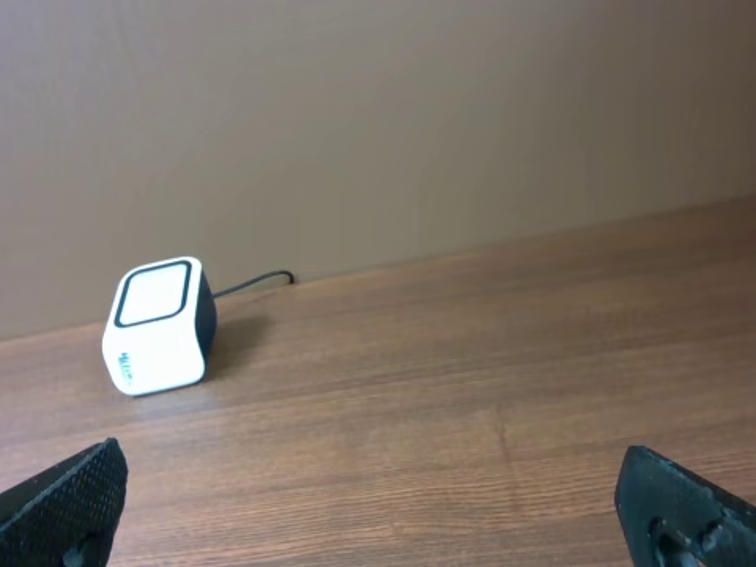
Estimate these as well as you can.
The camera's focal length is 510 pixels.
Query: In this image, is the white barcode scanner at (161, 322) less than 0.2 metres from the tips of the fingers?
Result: no
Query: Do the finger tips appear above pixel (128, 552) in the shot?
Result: yes
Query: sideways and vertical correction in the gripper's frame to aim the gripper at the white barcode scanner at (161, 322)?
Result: 0.194 metres left; 0.156 metres down
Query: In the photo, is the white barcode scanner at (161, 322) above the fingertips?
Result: yes
